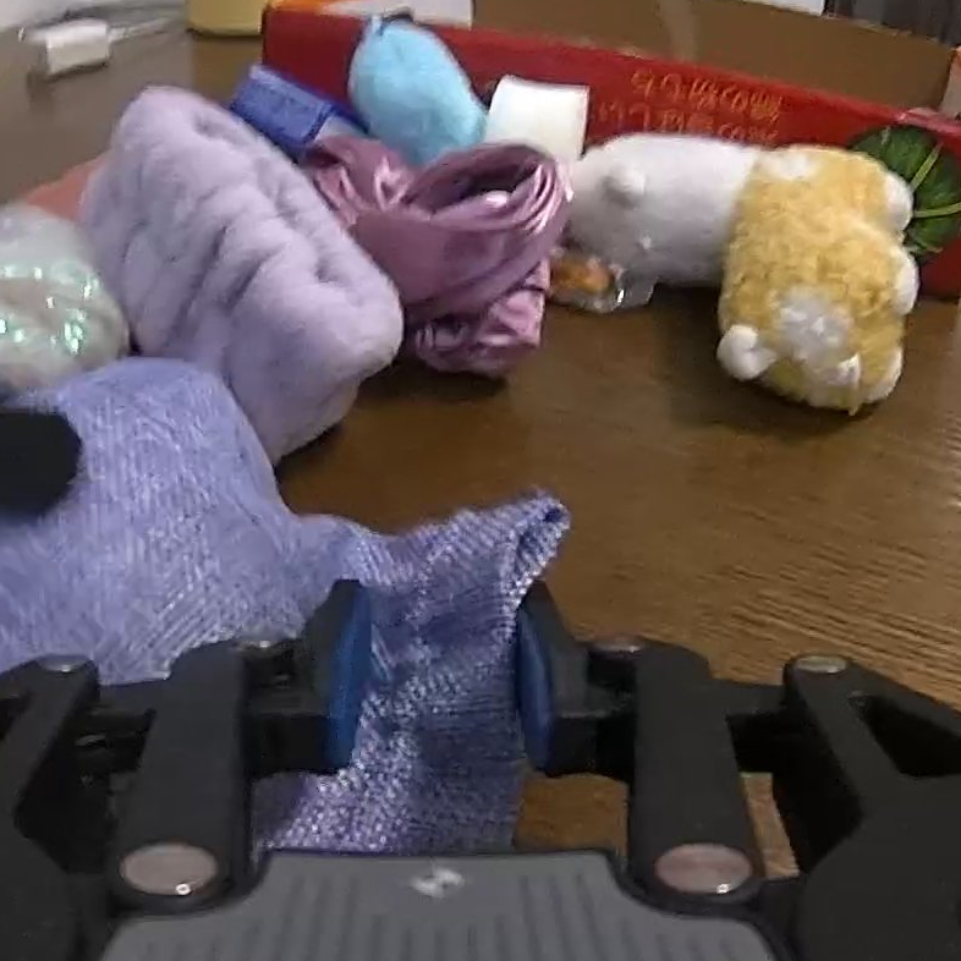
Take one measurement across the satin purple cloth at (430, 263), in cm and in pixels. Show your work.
Actual span ~ 5.9 cm
Opposite edges: (424, 366), (438, 160)
Span in pixels = sqrt((438 - 424)**2 + (366 - 160)**2) = 206 px
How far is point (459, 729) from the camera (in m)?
0.14
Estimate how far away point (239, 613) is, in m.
0.15
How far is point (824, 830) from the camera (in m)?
0.07
